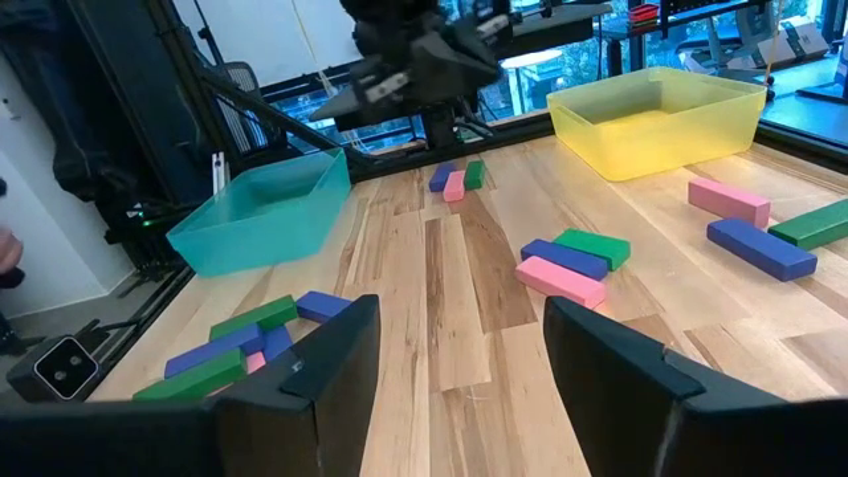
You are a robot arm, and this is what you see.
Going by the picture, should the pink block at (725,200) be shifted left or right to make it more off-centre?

right

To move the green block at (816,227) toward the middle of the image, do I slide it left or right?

left

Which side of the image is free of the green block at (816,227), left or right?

left

